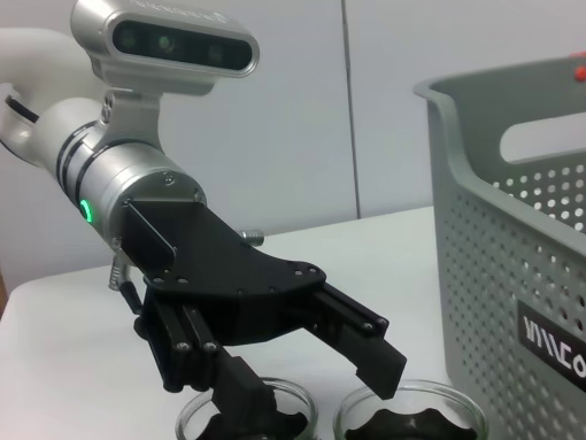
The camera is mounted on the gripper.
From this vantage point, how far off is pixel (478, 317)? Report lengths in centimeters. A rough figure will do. ~37 cm
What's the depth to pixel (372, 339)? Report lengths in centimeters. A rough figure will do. ~31 cm
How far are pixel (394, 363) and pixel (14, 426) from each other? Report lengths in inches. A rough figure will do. ~11 in
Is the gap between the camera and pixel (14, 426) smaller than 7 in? no
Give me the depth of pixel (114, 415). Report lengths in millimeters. ~453 mm
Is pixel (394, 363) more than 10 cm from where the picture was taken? yes
